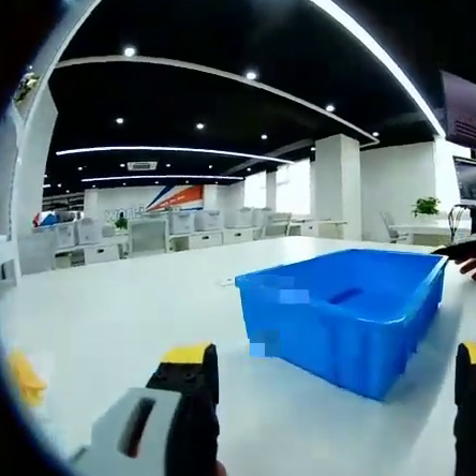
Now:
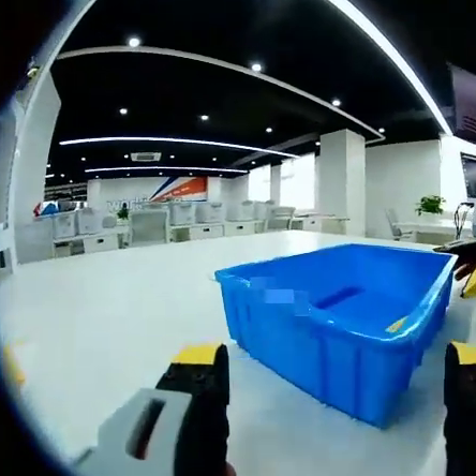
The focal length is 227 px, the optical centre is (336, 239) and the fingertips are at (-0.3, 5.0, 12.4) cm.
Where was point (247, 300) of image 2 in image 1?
[264, 303]
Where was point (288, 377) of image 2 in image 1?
[303, 366]
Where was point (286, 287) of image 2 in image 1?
[296, 290]
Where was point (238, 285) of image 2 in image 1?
[255, 289]
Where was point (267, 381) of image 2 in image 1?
[283, 371]
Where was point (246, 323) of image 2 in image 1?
[264, 324]
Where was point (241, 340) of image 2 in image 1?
[258, 339]
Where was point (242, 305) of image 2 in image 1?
[260, 307]
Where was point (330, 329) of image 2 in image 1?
[340, 318]
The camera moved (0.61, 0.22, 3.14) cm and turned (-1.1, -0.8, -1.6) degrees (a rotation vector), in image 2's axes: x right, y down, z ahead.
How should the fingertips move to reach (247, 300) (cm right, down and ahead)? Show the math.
In image 1: (264, 303)
Lens distortion: too large to triangulate
Estimated depth ≈ 14.9 cm
Right of the camera ≈ -6.4 cm
Down from the camera ≈ 4.4 cm
From the fingertips = (right, down, depth) − fingertips = (-6.4, 4.4, 14.9) − (-0.3, 5.0, 12.4) = (-6.1, -0.6, 2.5) cm
Between the fingers? no
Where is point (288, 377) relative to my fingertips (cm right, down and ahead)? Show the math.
In image 1: (303, 366)
Lens distortion: too large to triangulate
Estimated depth ≈ 14.3 cm
Right of the camera ≈ -3.5 cm
Down from the camera ≈ 10.3 cm
From the fingertips = (right, down, depth) − fingertips = (-3.5, 10.3, 14.3) − (-0.3, 5.0, 12.4) = (-3.2, 5.3, 1.9) cm
Between the fingers? no
